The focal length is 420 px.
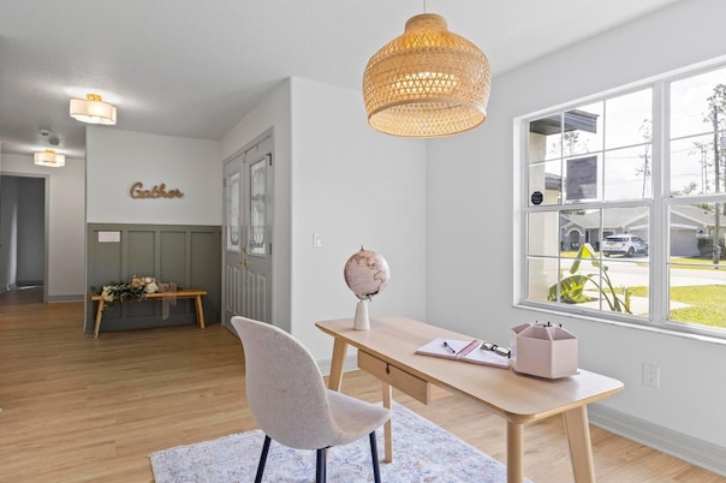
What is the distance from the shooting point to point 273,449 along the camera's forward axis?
2.24 m

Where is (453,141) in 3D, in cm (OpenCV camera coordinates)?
(80, -89, 376)

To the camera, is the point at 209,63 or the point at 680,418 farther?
the point at 209,63

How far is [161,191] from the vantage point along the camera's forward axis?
5433mm

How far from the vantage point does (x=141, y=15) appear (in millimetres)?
2509

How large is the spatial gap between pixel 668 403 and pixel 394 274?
2.23 m

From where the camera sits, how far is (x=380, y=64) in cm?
147

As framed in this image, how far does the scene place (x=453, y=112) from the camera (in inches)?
68.7

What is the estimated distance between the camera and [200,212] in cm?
568

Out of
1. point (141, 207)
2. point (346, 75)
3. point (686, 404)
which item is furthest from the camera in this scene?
point (141, 207)

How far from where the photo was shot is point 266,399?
1434mm

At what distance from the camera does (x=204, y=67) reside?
328 cm

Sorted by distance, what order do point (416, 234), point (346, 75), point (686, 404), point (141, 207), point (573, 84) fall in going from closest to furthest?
point (686, 404)
point (573, 84)
point (346, 75)
point (416, 234)
point (141, 207)

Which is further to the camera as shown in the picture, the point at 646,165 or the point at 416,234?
the point at 416,234

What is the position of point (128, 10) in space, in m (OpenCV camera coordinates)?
(-1.36, -1.34, 2.46)

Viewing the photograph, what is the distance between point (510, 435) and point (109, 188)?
5457mm

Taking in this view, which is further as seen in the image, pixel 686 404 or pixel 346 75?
pixel 346 75

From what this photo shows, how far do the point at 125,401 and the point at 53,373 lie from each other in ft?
3.59

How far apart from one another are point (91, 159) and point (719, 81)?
19.2ft

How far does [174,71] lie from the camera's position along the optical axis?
3361 mm

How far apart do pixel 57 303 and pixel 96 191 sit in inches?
117

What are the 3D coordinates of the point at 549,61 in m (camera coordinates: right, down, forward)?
(1.31, -1.26, 2.98)

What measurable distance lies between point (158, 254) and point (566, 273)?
475cm
